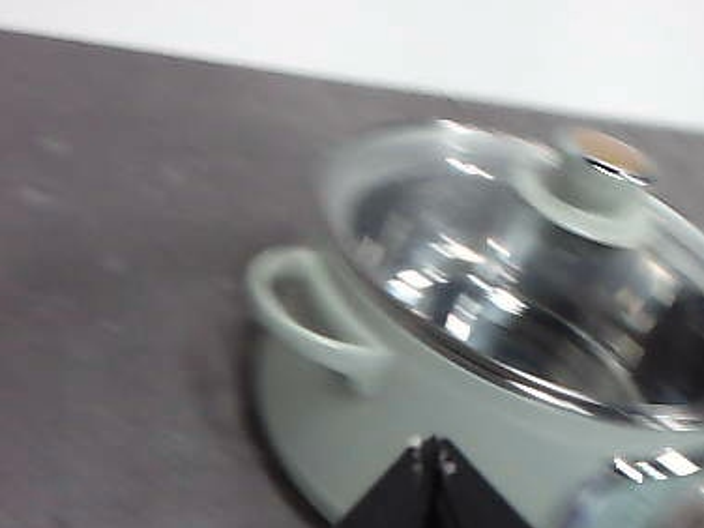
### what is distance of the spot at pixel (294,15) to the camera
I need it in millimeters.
Close to 849 mm.

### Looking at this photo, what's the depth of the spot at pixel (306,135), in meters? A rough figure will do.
About 0.76 m from the camera.

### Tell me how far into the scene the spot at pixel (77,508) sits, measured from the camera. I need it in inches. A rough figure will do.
It's roughly 15 in from the lens.

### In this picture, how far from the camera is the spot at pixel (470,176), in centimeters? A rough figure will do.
About 47 cm.

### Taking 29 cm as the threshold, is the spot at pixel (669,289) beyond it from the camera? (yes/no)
yes

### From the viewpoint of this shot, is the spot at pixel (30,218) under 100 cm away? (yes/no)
yes

